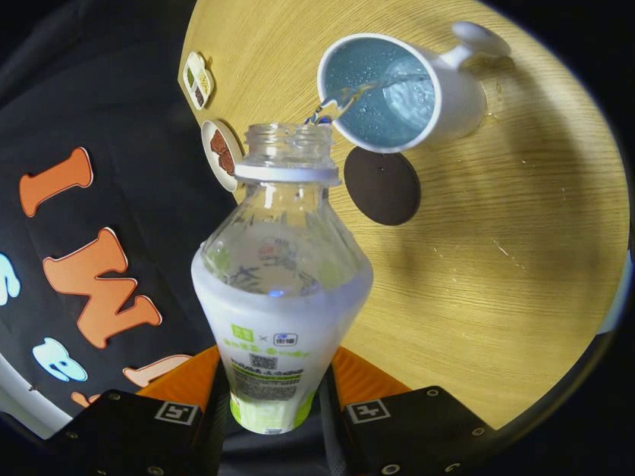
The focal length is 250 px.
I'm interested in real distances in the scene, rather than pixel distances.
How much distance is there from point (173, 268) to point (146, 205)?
226 millimetres

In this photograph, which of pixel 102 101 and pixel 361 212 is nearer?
pixel 361 212

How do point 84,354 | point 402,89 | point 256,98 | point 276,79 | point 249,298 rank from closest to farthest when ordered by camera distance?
point 249,298, point 402,89, point 276,79, point 256,98, point 84,354

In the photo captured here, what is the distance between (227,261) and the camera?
0.074m

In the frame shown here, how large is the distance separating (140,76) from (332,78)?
34.54 inches

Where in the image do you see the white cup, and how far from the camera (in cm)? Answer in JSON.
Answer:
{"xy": [390, 95], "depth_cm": 19.0}

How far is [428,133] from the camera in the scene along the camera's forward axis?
118mm

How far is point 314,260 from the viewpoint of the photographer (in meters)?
0.076

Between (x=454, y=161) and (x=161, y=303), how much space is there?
0.754 meters

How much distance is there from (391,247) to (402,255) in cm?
2.0

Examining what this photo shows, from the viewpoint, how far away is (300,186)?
0.250 feet

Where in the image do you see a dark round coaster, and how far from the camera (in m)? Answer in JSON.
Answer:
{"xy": [382, 186], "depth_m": 0.279}

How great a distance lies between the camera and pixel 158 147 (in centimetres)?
57.9

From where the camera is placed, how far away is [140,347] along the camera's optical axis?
0.545 m

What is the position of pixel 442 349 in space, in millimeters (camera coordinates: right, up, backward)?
(214, -202, -331)

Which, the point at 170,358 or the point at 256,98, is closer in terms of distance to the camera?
the point at 256,98

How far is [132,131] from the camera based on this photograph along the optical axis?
53.2cm

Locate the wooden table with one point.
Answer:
(503, 261)

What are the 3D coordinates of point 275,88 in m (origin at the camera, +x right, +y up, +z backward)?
(-0.050, 0.249, -0.295)

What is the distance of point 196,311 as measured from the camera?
25.24 inches
